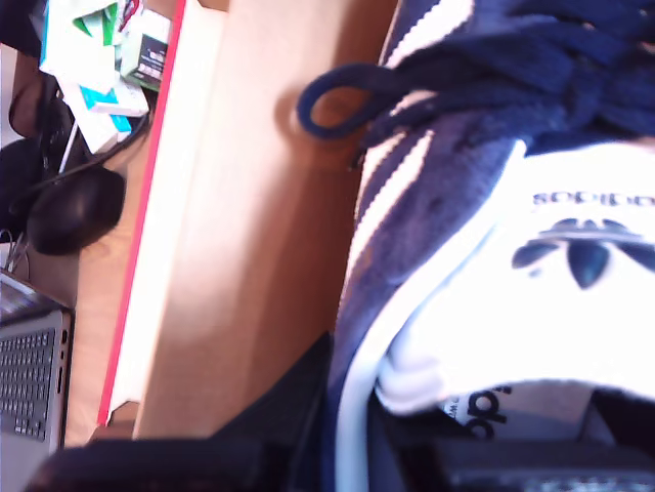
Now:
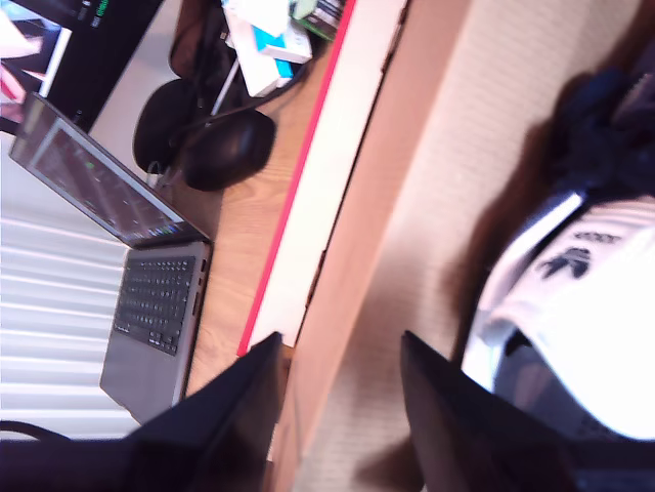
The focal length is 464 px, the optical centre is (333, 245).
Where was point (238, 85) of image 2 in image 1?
[80, 142]
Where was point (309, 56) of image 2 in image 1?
[146, 109]
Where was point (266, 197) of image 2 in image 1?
[121, 254]
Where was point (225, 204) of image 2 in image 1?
[83, 266]
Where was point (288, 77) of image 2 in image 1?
[127, 131]
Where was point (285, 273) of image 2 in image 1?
[140, 334]
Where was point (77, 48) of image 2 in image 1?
out of view
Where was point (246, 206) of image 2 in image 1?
[103, 267]
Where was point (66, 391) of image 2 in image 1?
out of view
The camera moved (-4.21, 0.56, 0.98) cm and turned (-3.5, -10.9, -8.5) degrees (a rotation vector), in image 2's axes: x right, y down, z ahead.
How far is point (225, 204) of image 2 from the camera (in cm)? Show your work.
Same point in image 1: (83, 266)
Lens distortion: small
Without the rotation = (83, 266) rotated by (3.5, 10.9, 8.5) degrees = (189, 209)
Shift in x = 189 - 225 = -36 px
Pixels from centre = 189 - 333 = -144 px
Depth = (focal length * move right - pixels from centre * move ahead) / shift = (464 * (-4.21) - (-144) * 0.98) / (-36) = (-1953.44 - (-141.12)) / (-36) = -1812.32 / (-36) = 50.3 cm
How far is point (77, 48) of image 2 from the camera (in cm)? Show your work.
Same point in image 1: out of view, so can't triangulate
Depth ≈ 48.0 cm
